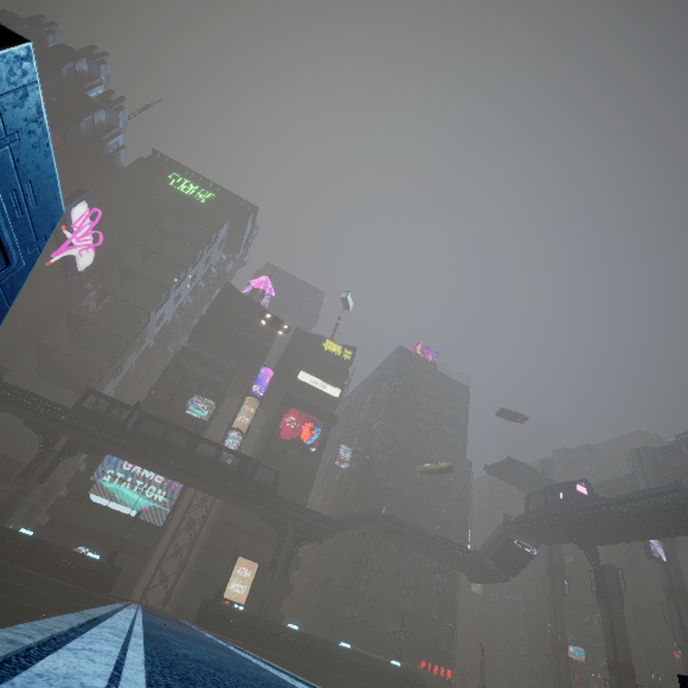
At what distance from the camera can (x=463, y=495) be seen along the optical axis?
64.5 meters

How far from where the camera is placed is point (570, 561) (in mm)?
72300

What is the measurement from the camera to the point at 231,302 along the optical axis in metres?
64.6

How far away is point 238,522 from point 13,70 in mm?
53394

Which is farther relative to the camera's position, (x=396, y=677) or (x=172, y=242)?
(x=172, y=242)

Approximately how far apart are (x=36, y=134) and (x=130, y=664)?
4.05 meters

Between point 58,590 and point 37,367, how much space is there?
109 ft

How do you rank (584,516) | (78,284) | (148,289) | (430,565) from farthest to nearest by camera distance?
(148,289) → (78,284) → (430,565) → (584,516)

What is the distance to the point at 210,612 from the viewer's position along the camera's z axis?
112 feet

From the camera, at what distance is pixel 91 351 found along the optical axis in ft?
184

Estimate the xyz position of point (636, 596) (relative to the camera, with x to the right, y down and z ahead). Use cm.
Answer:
(4629, 3995, 5960)

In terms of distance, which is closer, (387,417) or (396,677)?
(396,677)

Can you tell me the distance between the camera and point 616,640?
34897 millimetres

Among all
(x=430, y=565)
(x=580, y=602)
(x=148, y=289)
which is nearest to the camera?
(x=430, y=565)

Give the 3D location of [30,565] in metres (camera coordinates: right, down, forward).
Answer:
(-25.54, 18.06, 30.95)

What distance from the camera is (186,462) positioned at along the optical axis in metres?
39.4

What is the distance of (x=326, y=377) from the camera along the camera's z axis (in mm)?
64627

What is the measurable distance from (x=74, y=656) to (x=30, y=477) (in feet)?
144

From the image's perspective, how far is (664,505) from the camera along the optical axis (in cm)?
3142

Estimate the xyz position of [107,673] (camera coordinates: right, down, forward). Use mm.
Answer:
(-1653, 2302, 2649)

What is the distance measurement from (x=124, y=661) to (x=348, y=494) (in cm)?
6314

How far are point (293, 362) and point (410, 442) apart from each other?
24.0m

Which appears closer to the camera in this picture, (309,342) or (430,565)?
(430,565)
